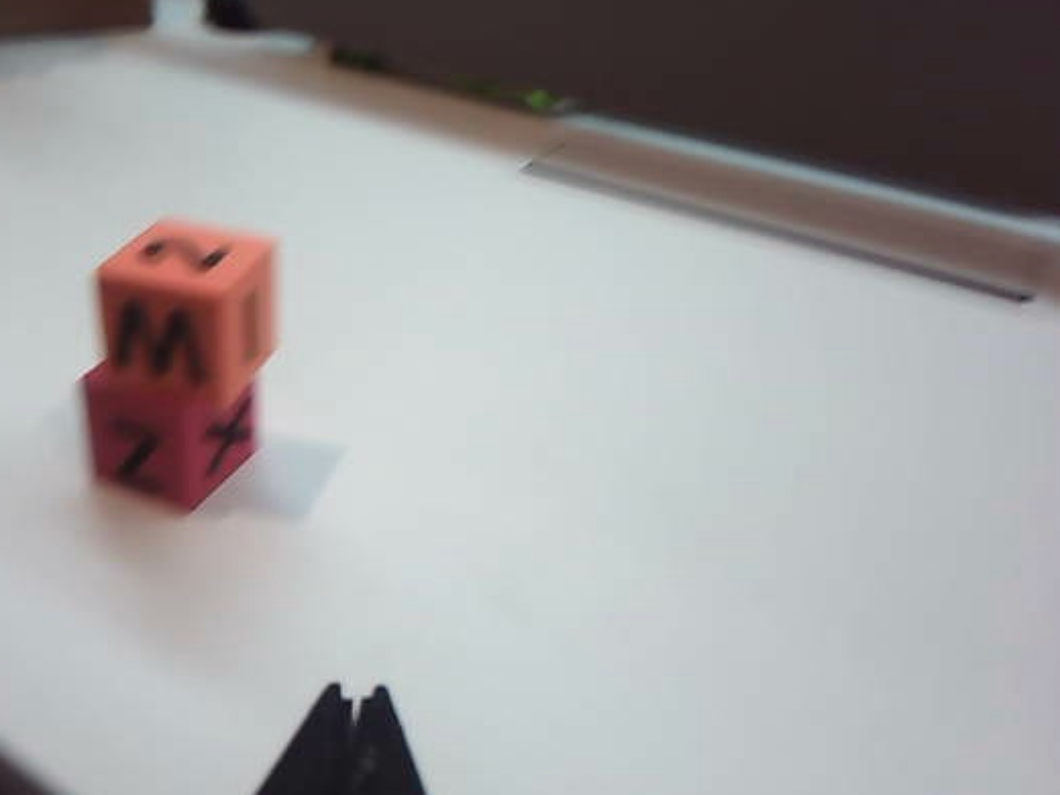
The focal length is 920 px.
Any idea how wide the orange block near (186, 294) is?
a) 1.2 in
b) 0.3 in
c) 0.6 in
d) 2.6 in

d

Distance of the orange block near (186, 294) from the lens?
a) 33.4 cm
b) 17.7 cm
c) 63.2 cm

a

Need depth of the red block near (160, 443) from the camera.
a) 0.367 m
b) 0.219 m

a

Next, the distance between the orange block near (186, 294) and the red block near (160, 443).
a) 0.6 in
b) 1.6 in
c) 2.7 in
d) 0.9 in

c

